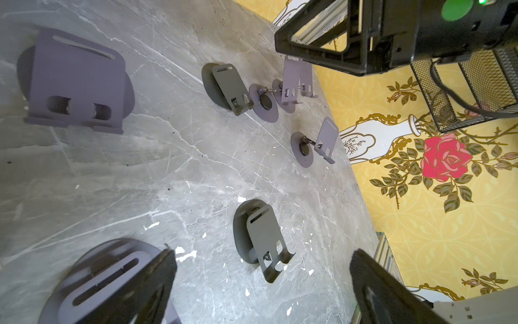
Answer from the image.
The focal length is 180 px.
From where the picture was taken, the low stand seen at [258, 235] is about 25 cm away.
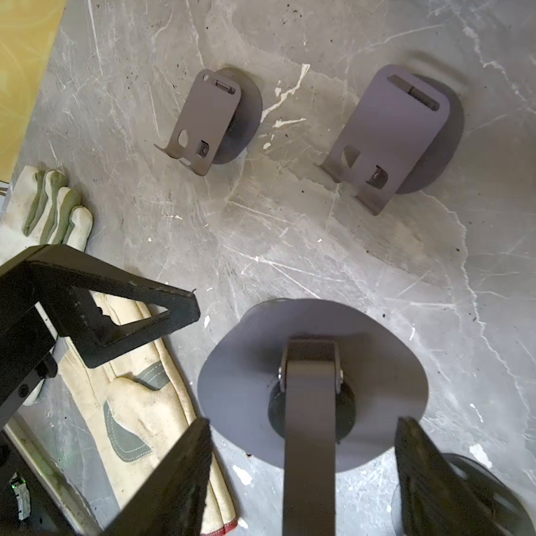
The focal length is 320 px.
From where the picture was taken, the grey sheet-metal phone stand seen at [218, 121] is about 28 cm away.
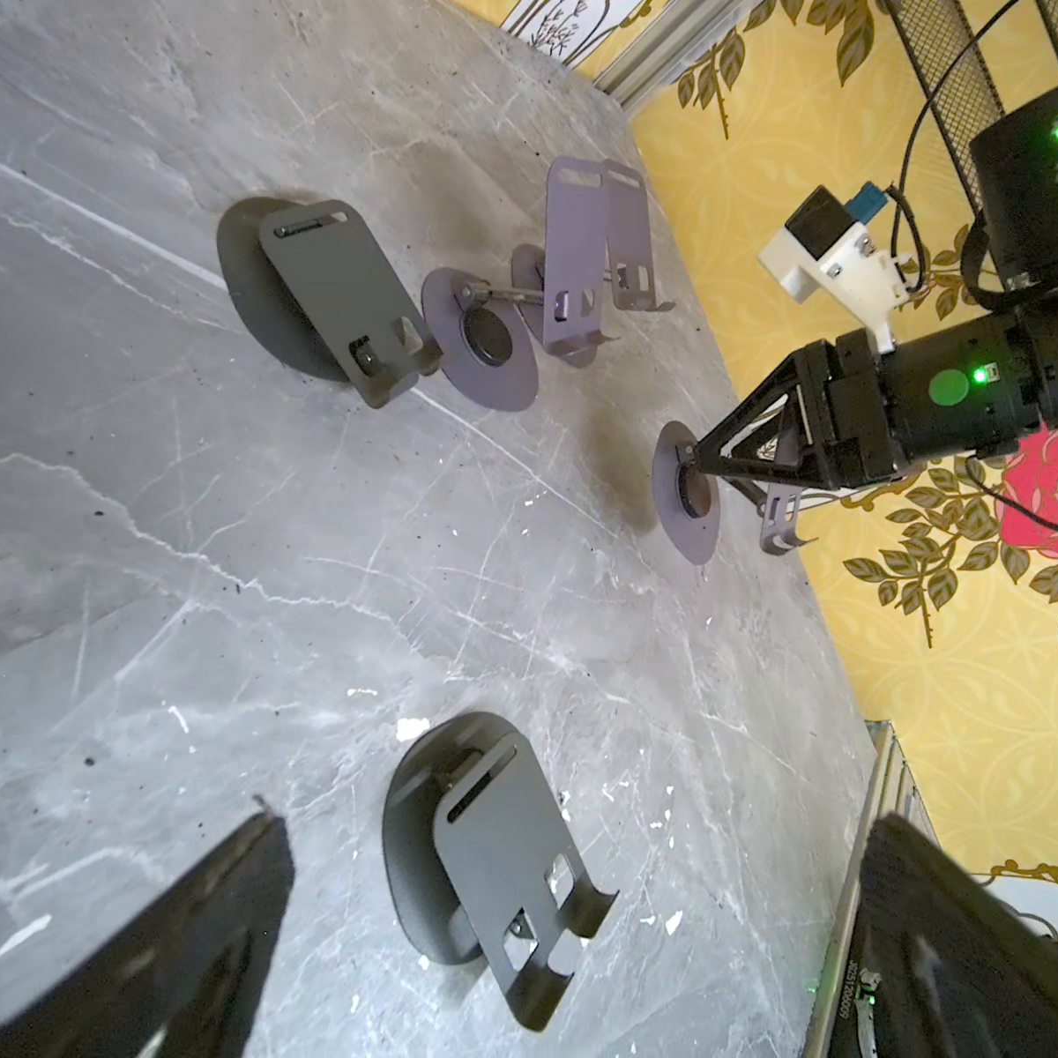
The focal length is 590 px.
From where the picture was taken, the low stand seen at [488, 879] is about 22 cm away.
